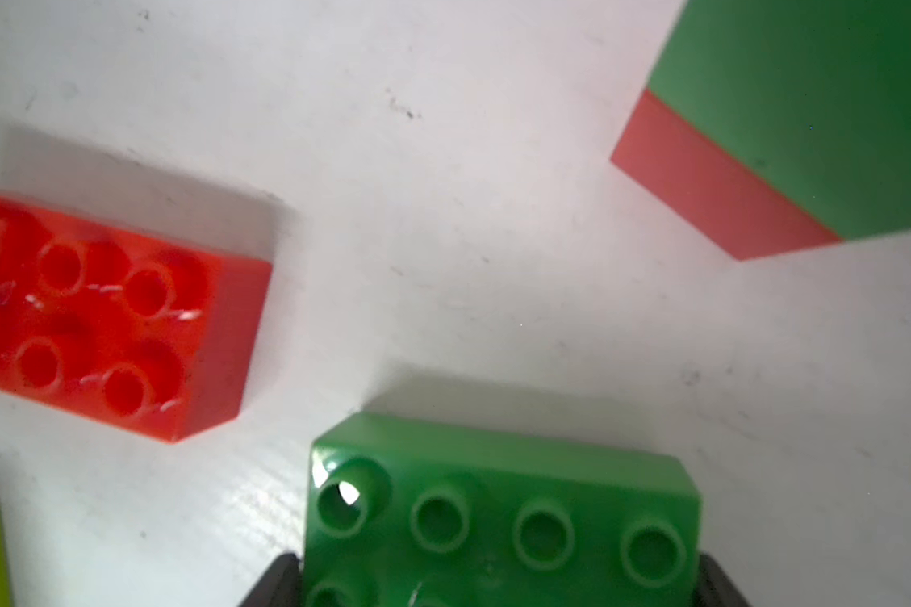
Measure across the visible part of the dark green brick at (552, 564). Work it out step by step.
Real size: about 6.1 cm
Edges: (305, 528), (696, 586)
Apparent size = sqrt((696 - 305)^2 + (586 - 528)^2) = 395 px
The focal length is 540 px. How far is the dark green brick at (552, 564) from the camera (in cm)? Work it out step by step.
Distance = focal length * real size / apparent size = 540 * 6.1 / 395 = 8.3 cm
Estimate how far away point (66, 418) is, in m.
0.116
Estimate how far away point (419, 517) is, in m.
0.082
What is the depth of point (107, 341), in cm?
9.7
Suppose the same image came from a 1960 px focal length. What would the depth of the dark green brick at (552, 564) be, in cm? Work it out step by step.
Distance = focal length * real size / apparent size = 1960 * 6.1 / 395 = 30.3 cm
